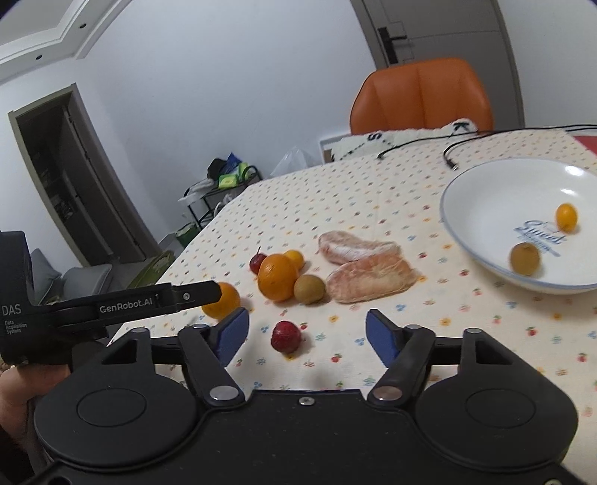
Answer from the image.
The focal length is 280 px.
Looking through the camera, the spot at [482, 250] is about 204 millimeters away.
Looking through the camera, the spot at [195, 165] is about 2086 millimeters away.
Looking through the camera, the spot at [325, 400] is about 56 millimeters away.
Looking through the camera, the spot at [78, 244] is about 2966 millimeters away.
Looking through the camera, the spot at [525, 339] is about 134 millimeters away.
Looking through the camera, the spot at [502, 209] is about 233 millimeters away.
